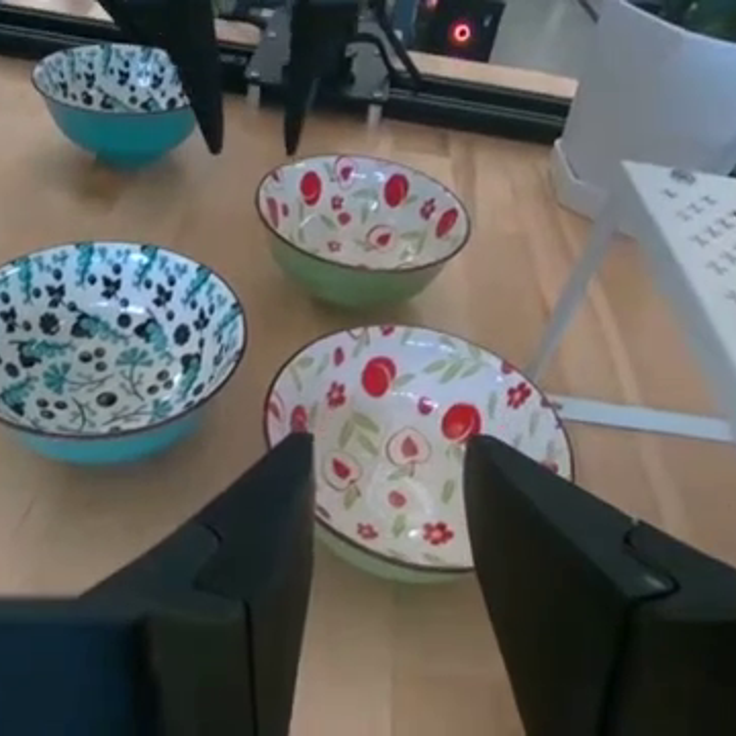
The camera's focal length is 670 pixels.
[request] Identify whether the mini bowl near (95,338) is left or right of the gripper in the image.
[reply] Left
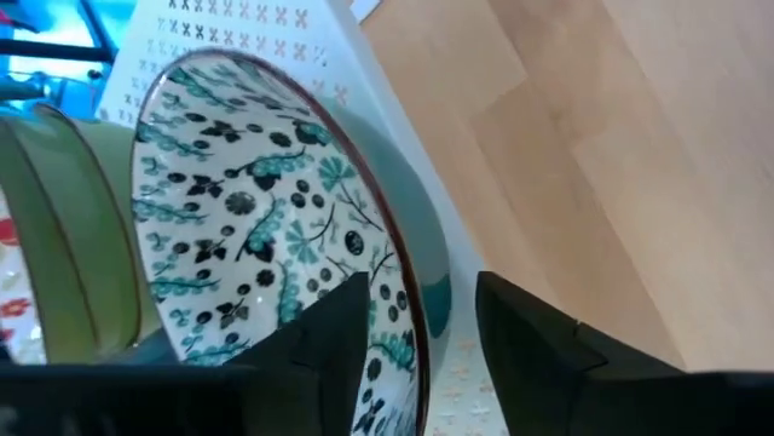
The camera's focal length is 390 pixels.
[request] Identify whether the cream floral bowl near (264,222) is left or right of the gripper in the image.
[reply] Left
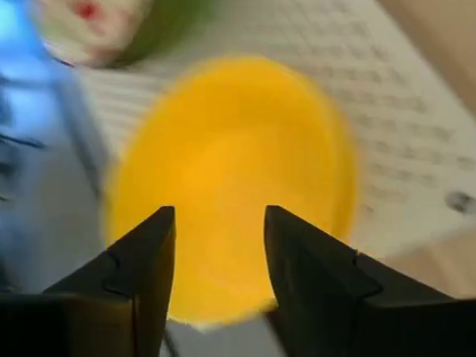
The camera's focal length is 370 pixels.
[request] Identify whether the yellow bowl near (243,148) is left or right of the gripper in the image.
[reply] Right
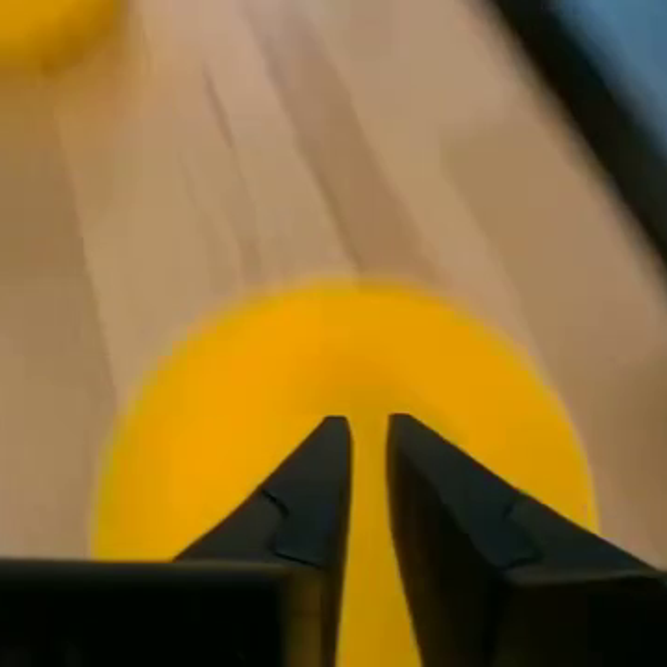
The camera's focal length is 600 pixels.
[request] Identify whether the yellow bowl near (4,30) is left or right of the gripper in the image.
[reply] Left
